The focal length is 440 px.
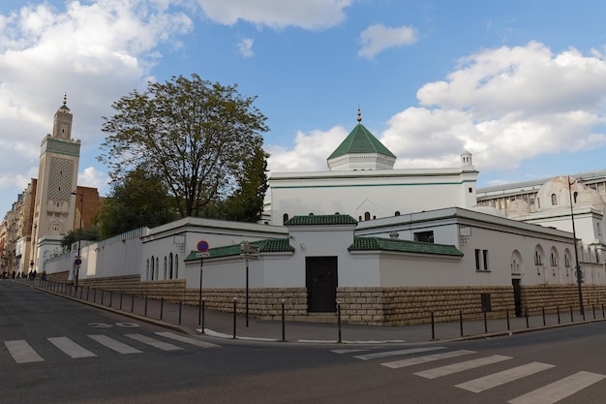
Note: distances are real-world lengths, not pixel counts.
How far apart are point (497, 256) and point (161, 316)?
788 inches

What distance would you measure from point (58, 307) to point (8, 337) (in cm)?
1135

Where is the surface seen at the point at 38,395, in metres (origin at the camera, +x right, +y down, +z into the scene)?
(-3.99, 2.92, 6.66)

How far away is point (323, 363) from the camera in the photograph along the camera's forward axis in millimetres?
9516

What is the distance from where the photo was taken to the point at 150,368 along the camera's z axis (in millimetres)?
8703

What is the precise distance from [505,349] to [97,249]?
39754mm

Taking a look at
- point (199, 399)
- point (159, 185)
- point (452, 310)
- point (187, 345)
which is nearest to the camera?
point (199, 399)

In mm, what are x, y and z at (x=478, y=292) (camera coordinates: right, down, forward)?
(9843, 5044, 24781)

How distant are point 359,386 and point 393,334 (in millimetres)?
8745

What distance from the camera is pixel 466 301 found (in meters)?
23.7

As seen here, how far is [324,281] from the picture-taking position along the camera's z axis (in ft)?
64.7

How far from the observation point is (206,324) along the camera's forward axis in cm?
1758

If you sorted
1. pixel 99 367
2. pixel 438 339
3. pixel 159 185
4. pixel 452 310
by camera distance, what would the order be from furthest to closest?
1. pixel 159 185
2. pixel 452 310
3. pixel 438 339
4. pixel 99 367

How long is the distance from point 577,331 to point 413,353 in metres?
11.3

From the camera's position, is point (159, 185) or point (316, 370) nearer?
point (316, 370)

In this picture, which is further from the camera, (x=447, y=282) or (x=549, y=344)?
(x=447, y=282)

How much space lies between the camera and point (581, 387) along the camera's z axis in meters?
7.68

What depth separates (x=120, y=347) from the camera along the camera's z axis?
1132 cm

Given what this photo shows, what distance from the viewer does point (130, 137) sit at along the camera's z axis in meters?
31.1

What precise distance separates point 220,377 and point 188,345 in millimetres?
4498

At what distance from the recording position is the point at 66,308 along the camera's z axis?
22656mm

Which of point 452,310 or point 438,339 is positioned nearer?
point 438,339

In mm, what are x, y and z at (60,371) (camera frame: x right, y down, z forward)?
(-4557, 3184, 8312)
